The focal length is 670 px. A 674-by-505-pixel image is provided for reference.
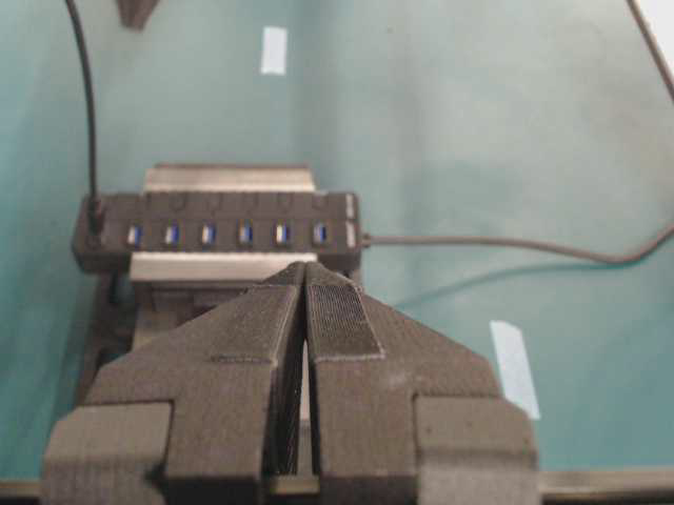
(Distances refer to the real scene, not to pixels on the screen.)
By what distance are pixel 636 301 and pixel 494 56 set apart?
236 millimetres

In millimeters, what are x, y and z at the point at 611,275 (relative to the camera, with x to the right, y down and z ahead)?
(182, 17, 425)

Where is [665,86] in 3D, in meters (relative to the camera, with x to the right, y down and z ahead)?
(0.272, -0.129, 0.533)

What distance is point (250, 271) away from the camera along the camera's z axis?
1.165ft

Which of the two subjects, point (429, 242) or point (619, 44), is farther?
point (619, 44)

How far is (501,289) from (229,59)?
27.7 cm

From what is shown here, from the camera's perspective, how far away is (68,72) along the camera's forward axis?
509 mm

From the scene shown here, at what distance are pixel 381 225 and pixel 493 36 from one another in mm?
227

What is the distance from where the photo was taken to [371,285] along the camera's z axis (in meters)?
0.412

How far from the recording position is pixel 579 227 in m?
0.446

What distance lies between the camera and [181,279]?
0.352m

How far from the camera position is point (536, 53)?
548 millimetres

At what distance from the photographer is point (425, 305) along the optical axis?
405 mm

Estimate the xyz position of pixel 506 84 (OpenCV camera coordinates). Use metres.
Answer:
(0.142, -0.128, 0.524)

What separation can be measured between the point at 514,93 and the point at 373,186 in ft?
0.496

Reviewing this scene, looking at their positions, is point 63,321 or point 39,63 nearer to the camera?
point 63,321

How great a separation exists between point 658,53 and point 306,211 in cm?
36.9

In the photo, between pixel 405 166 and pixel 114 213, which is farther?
pixel 405 166

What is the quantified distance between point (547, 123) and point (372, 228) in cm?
17.1

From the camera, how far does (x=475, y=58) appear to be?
0.541 meters

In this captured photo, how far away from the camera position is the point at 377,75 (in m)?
0.523
